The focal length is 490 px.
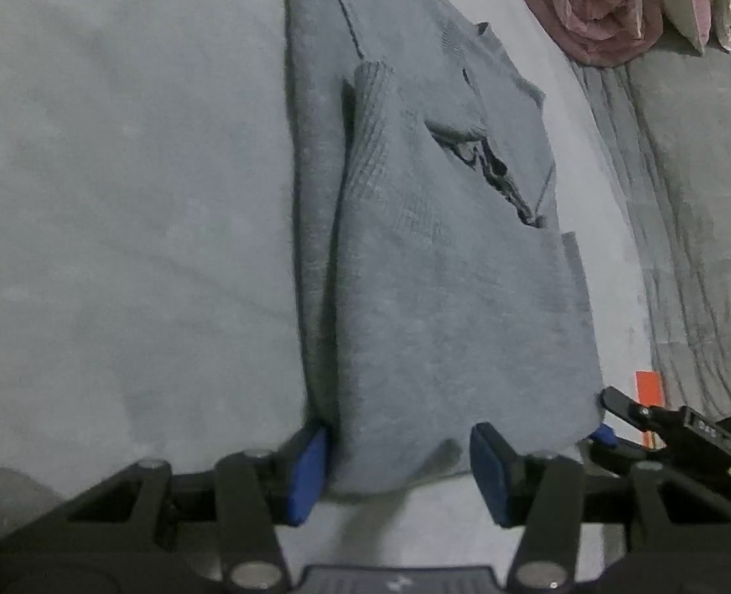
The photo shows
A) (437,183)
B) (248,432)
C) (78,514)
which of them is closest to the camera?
(78,514)

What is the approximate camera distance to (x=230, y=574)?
61mm

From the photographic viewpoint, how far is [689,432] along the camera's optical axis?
30.1 cm

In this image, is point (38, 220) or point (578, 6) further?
point (578, 6)

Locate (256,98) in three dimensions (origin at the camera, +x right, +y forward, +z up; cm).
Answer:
(-3.7, 15.2, 6.7)

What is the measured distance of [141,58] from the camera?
11.7 centimetres

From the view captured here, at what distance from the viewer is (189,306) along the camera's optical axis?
116mm

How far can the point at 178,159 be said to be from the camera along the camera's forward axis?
0.122 m

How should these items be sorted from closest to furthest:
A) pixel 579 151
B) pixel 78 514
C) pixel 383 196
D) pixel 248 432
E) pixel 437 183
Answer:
1. pixel 78 514
2. pixel 248 432
3. pixel 383 196
4. pixel 437 183
5. pixel 579 151

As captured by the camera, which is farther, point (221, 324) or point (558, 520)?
point (221, 324)

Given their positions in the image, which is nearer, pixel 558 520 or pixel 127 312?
pixel 558 520

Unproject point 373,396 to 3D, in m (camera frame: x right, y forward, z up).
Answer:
(0.002, 0.140, -0.029)

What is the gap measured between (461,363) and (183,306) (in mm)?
109

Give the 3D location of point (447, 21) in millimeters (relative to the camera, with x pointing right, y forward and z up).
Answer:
(59, 322, 210)

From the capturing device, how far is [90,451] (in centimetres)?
8.5

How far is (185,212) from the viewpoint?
12.1 cm

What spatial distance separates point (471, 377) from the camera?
18.6 cm

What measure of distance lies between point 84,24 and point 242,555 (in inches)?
5.26

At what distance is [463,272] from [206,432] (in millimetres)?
125

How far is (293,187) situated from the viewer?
0.157 metres

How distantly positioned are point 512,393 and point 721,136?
952 mm

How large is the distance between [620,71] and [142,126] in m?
1.140

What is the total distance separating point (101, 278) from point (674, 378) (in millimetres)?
838
